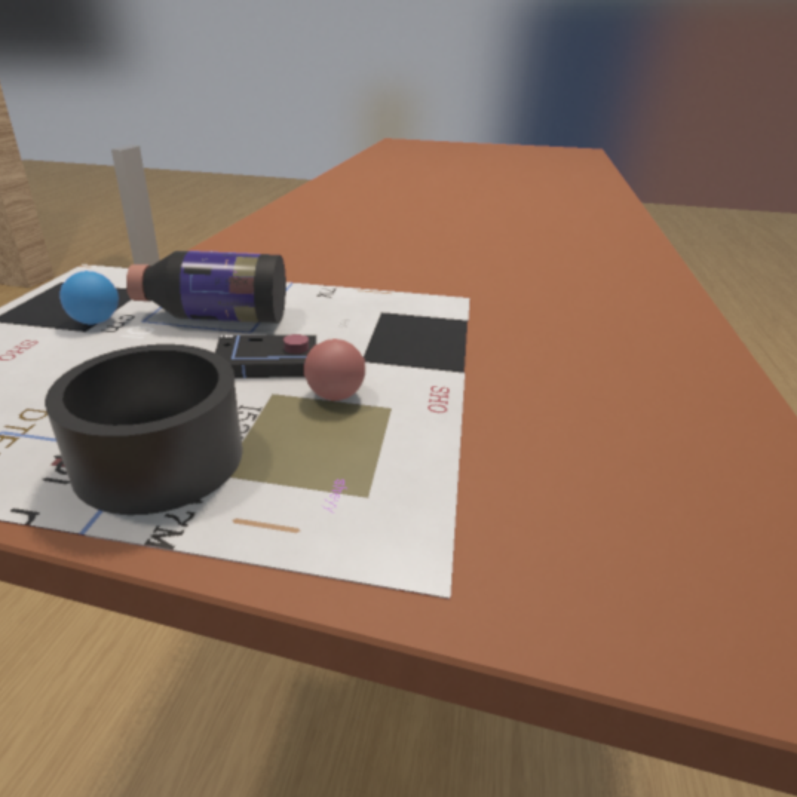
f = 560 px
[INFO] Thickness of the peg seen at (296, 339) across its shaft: 1.8 centimeters
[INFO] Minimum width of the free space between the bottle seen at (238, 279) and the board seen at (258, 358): 2.6 centimeters
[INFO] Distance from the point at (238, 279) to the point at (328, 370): 13.9 centimeters
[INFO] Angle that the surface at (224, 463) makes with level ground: 90 degrees
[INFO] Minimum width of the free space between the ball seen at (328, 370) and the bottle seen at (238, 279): 8.6 centimeters
